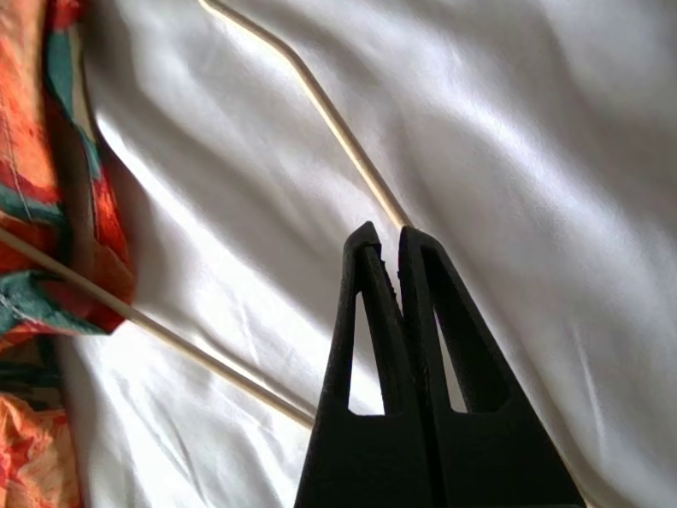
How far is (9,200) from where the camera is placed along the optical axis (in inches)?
7.60

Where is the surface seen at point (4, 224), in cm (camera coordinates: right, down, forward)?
(-11.9, -1.0, 19.9)

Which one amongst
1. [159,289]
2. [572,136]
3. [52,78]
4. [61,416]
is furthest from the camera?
[61,416]

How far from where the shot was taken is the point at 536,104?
149 mm

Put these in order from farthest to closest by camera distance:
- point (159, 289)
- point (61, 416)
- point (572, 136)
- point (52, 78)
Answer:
point (61, 416) > point (159, 289) > point (52, 78) > point (572, 136)

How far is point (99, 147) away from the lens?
7.08 inches

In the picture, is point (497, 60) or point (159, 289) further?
point (159, 289)

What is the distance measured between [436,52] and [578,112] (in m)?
0.04

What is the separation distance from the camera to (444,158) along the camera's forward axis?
15.9 centimetres

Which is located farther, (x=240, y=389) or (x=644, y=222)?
(x=240, y=389)

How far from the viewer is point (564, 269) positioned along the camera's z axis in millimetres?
158

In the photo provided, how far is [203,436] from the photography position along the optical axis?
0.698 ft

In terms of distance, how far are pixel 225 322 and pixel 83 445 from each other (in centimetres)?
10.2

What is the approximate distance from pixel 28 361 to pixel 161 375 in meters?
0.06

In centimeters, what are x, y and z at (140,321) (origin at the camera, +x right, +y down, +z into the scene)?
(-7.1, 2.5, 20.0)

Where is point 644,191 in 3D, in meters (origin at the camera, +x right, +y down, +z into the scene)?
(0.084, -0.017, 0.148)

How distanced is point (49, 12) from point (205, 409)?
14.1 cm

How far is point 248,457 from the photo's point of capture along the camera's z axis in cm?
21.0

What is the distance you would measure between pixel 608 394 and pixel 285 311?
0.10 m

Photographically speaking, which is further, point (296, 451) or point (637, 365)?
point (296, 451)

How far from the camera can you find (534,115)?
14.9cm

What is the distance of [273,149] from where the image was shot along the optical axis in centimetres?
17.1

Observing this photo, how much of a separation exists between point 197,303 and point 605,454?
0.465ft
